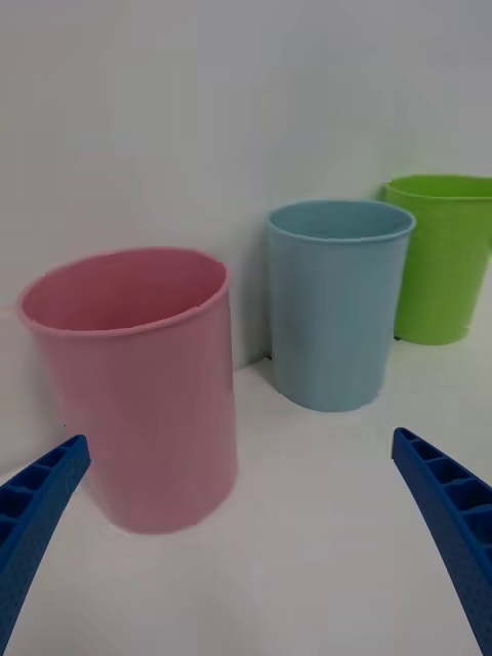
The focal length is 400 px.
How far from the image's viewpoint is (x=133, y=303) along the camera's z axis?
16.52 inches

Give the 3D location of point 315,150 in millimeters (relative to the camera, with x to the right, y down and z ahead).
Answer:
(89, -228, 508)

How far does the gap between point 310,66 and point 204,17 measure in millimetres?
138

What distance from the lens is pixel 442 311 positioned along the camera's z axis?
0.589 metres

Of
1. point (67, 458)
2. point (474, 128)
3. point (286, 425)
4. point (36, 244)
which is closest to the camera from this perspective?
point (67, 458)

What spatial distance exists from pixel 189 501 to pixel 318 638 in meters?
0.145

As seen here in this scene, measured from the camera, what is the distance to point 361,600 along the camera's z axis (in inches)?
12.51

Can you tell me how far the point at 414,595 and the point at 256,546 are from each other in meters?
0.133

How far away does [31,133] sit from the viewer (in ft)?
1.117

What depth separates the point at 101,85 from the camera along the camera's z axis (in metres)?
0.355

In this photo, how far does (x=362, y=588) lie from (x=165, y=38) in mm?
510

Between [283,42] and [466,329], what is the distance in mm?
481

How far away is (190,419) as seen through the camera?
1.061 ft

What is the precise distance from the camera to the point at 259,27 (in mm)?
409

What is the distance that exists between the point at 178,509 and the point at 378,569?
18.0cm

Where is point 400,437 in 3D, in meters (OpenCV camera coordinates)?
(0.056, 0.038, 0.143)

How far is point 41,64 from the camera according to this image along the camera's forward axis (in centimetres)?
32.5

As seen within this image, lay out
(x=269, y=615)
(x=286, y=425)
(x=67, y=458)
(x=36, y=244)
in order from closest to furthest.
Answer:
(x=67, y=458) → (x=269, y=615) → (x=36, y=244) → (x=286, y=425)

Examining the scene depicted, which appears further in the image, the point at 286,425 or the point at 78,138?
the point at 286,425

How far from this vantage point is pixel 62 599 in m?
0.335

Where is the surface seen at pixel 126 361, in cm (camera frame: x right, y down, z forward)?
(-8.0, 2.1, 27.4)

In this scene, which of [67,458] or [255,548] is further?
[255,548]

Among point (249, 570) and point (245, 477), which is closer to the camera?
point (249, 570)
